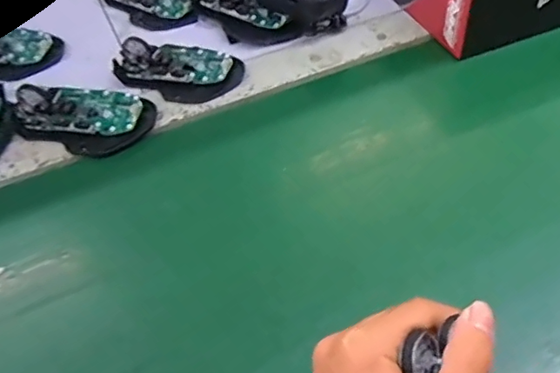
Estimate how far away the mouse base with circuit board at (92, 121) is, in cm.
43.4
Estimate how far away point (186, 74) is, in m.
0.465
